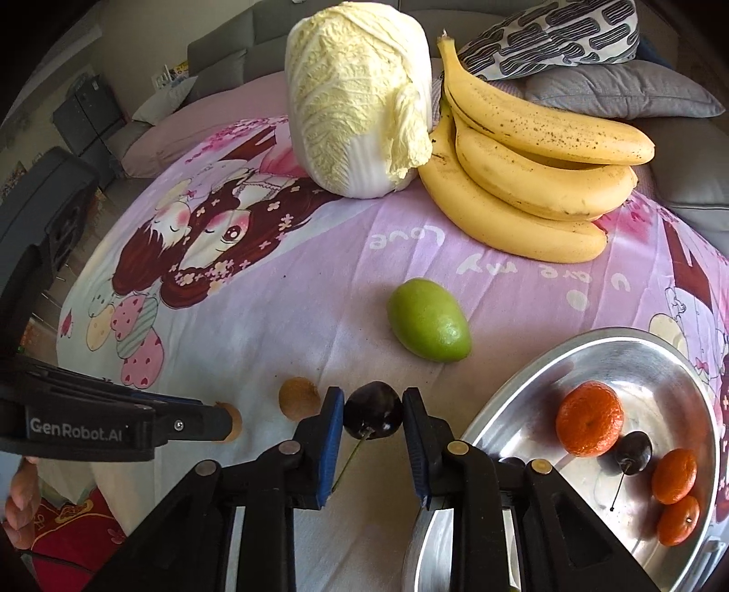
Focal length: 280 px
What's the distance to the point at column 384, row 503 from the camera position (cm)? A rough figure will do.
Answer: The point at column 384, row 503 sits about 13 centimeters away.
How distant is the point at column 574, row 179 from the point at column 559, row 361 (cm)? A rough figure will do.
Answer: Best guess: 13 centimeters.
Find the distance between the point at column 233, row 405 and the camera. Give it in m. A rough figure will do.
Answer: About 0.16 meters from the camera.
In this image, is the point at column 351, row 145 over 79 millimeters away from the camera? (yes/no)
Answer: Yes
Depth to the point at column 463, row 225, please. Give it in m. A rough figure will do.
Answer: Approximately 0.19 meters.
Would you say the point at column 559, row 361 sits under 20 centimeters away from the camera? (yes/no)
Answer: Yes
